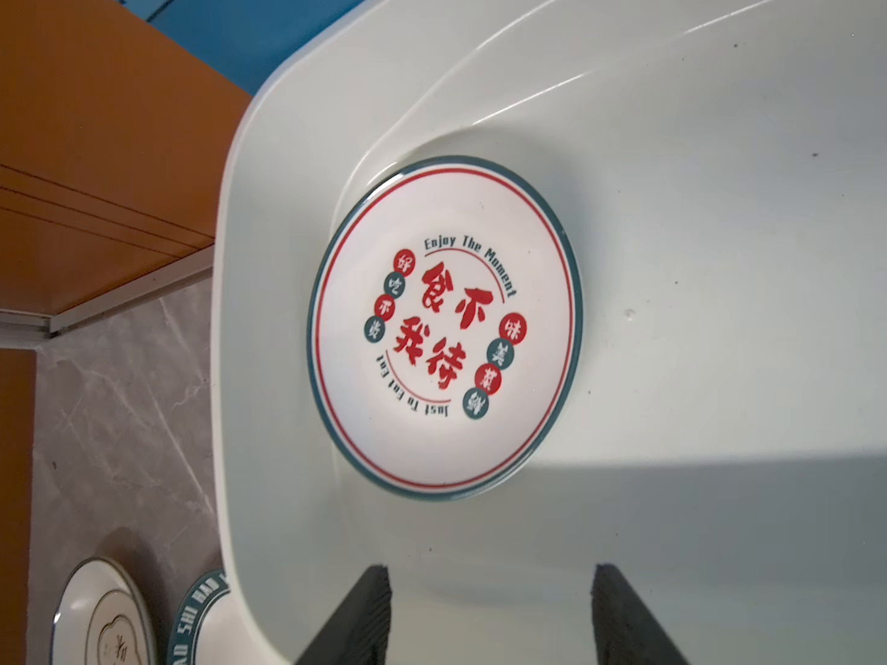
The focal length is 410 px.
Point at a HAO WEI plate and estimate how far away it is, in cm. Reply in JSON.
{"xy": [445, 309], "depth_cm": 26.6}
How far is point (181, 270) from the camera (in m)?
0.451
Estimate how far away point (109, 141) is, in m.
0.293
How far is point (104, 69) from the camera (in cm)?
23.9
